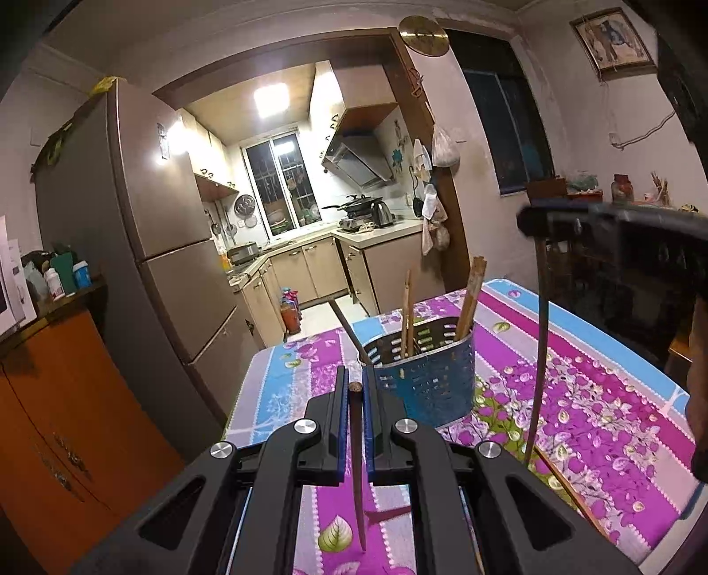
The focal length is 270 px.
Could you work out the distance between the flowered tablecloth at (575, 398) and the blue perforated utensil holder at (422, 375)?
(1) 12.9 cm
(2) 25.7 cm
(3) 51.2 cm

2

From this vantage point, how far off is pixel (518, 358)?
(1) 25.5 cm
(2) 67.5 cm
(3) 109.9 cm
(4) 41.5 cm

4

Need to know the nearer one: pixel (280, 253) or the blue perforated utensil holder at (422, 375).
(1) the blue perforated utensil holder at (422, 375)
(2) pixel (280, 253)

1

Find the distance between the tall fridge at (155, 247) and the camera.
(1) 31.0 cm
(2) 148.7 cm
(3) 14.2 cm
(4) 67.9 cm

4

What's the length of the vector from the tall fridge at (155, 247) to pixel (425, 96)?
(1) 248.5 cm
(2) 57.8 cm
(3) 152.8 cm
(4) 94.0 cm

3

